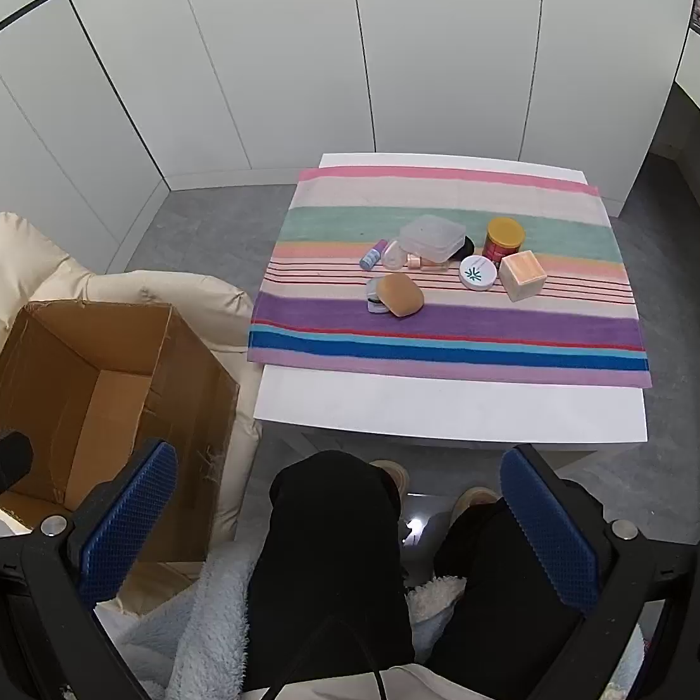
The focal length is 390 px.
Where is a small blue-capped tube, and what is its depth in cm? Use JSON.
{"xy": [373, 257], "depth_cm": 56.8}
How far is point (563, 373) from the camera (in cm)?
45.2
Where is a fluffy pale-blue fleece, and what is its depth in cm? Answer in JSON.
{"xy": [200, 616], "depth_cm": 26.9}
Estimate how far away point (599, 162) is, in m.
0.930
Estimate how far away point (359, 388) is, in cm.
49.0
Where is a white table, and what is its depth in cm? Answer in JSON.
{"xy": [449, 407], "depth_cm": 45.9}
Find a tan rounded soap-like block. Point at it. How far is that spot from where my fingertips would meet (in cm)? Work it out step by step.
Where the fingertips would meet: at (338, 441), depth ≈ 12.9 cm
Tan rounded soap-like block: at (400, 295), depth ≈ 51.0 cm
Ahead = object depth - fingertip depth = 51.0 - 12.9 = 38.1 cm
Right of the fingertips ≈ 8.4 cm
Down from the fingertips ≈ -8.8 cm
Distance = √(ahead² + right² + down²) = √(38.1² + 8.4² + (-8.8)²) = 40.0 cm
